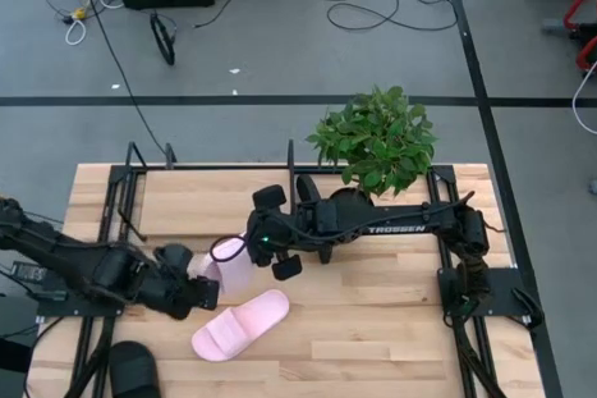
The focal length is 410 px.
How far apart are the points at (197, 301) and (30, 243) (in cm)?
28.7
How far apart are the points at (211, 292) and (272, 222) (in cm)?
17.8
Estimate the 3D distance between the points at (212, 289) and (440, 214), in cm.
41.0
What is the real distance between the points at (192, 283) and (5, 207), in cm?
33.1
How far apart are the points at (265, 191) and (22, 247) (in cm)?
46.5
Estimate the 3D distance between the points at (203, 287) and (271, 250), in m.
0.14
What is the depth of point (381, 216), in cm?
66.9
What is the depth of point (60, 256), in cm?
63.8
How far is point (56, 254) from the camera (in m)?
0.64
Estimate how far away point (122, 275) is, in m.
0.65
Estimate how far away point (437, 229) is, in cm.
65.5
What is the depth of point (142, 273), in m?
0.66
